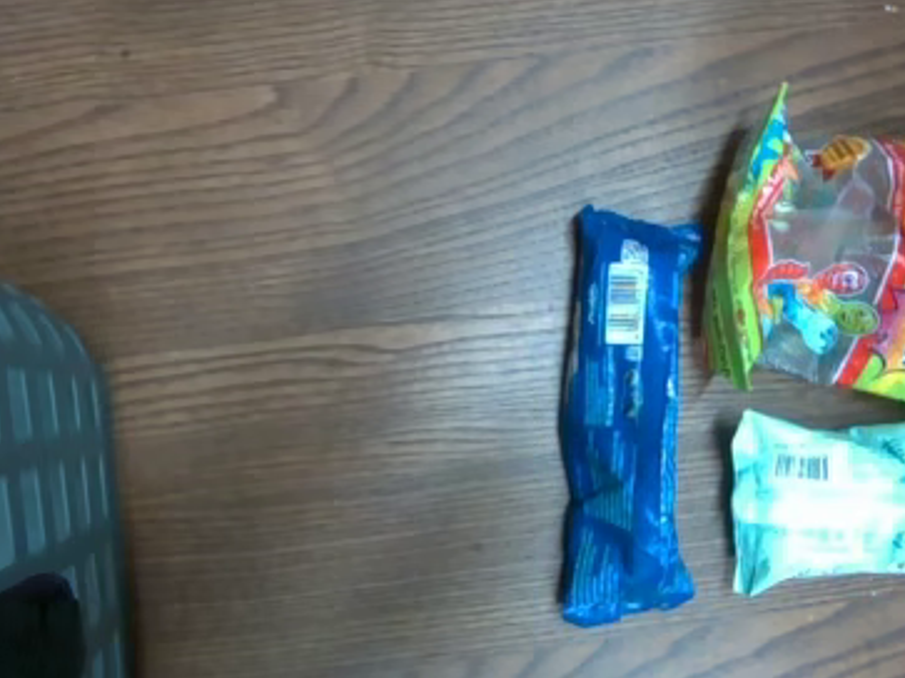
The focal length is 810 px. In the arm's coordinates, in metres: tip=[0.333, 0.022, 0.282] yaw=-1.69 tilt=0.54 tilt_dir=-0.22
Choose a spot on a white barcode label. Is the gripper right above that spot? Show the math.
White barcode label: pixel (624, 275)
Where the gripper would land: (456, 459)
Offset right in the image ≈ 0.073 m
Offset up in the image ≈ 0.084 m
Image right, in the arm's axes = (cos(yaw), sin(yaw)) = (cos(-1.69), sin(-1.69)) = (-0.119, -0.993)
Image up, in the arm's axes = (-sin(yaw), cos(yaw)) = (0.993, -0.119)
Move = offset right × image right + offset up × image up = 0.073 × (-0.119, -0.993) + 0.084 × (0.993, -0.119) = (0.075, -0.082) m
Target = tip + move = (0.333, 0.022) + (0.075, -0.082) = (0.408, -0.060) m
Length of the move = √(0.075² + (-0.082)²) = 0.111 m
Lined up (within 0.02 m)? 0.111 ≥ 0.02, so no
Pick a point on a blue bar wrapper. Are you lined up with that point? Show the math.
Blue bar wrapper: pixel (624, 579)
Where the gripper would land: (456, 459)
Offset right in the image ≈ 0.074 m
Offset up in the image ≈ -0.050 m
Image right, in the arm's axes = (cos(yaw), sin(yaw)) = (cos(-1.69), sin(-1.69)) = (-0.119, -0.993)
Image up, in the arm's axes = (-sin(yaw), cos(yaw)) = (0.993, -0.119)
Move = offset right × image right + offset up × image up = 0.074 × (-0.119, -0.993) + (-0.050) × (0.993, -0.119) = (-0.058, -0.068) m
Target = tip + move = (0.333, 0.022) + (-0.058, -0.068) = (0.275, -0.046) m
Length of the move = √((-0.058)² + (-0.068)²) = 0.089 m
Lined up (within 0.02 m)? 0.089 ≥ 0.02, so no
